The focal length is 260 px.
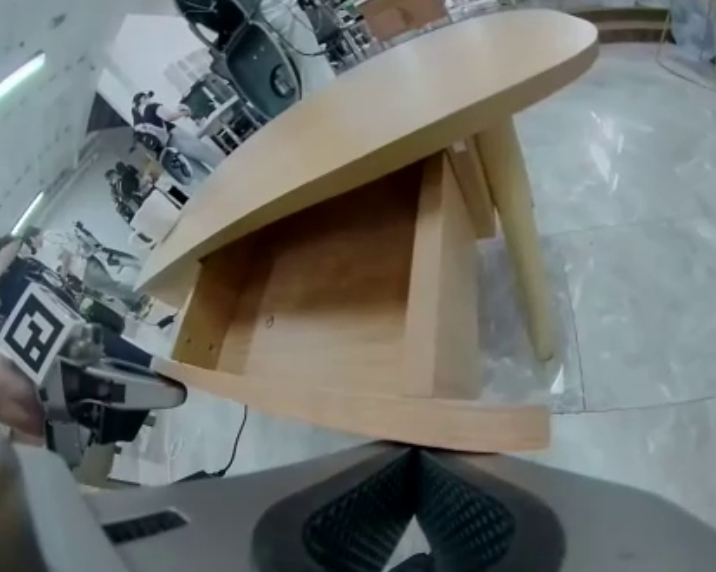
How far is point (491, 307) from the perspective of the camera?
1.684 ft

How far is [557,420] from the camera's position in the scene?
0.324 m

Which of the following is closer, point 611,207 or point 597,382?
point 597,382

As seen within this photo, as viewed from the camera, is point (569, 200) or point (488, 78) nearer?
point (488, 78)

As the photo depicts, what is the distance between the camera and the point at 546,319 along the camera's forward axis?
328 mm

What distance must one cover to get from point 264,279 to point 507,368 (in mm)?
449

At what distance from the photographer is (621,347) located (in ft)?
1.012

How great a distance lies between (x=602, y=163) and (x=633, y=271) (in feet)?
1.315

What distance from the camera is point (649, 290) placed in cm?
31.3

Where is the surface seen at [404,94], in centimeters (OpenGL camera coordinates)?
(2.9, 14.3, -16.7)

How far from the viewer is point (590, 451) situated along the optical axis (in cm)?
26.4

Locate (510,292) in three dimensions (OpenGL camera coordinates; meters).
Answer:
(0.333, -0.010, -0.504)

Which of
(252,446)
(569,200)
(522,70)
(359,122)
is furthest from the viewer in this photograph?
(252,446)

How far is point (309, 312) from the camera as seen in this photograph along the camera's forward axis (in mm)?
271

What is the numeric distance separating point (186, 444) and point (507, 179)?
56.73 inches

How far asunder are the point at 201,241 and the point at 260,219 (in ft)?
0.321

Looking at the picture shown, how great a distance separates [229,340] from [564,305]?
0.595 m

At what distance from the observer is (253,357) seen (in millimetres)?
295

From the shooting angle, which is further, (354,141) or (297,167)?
(297,167)

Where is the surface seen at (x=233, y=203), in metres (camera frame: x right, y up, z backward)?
(-0.129, 0.084, -0.257)

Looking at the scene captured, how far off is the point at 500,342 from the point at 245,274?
48.1 centimetres

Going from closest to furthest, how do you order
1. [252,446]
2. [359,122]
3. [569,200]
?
1. [359,122]
2. [569,200]
3. [252,446]

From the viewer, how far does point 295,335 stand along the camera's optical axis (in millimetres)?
267
